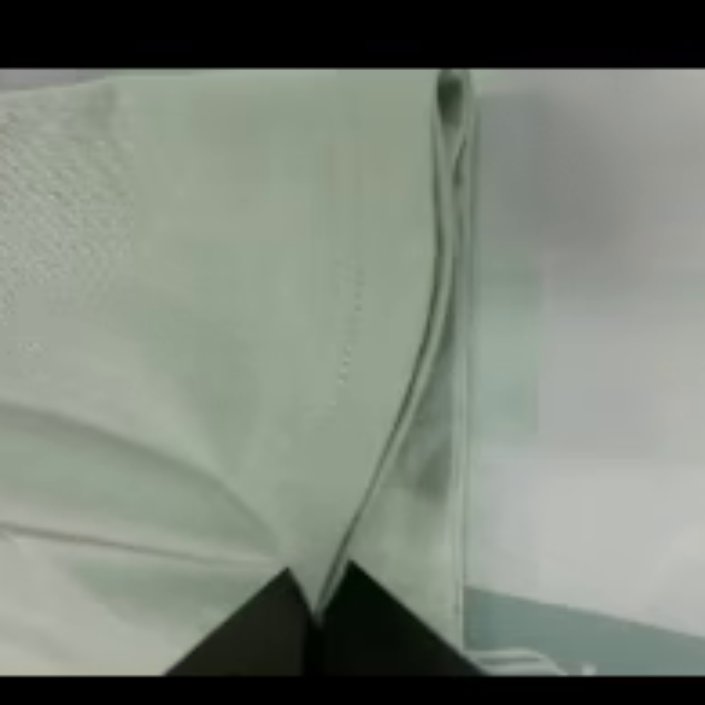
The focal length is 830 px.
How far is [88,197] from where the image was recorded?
8.27 inches

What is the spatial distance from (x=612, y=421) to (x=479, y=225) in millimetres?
50

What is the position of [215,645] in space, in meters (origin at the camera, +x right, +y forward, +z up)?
(-0.023, 0.137, -0.050)

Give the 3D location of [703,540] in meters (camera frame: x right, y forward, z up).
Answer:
(0.074, 0.177, -0.040)

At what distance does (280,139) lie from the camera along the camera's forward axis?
0.620 ft

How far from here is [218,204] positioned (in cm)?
19.9

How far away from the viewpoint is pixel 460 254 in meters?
0.182

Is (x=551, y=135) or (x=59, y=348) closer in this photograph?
(x=551, y=135)

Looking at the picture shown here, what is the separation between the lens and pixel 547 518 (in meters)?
0.192

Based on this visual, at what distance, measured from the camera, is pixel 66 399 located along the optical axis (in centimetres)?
23.2

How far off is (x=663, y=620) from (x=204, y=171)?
0.483 feet

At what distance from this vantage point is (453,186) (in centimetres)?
17.7

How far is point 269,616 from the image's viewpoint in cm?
15.2

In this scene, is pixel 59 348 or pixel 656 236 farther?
pixel 59 348

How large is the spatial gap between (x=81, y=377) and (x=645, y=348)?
5.75 inches

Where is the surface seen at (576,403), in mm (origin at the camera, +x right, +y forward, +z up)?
(48, 181, -11)

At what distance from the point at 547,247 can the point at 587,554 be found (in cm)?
7.1

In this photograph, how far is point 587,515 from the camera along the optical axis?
0.187m

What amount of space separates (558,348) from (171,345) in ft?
0.320

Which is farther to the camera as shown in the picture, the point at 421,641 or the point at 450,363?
the point at 450,363
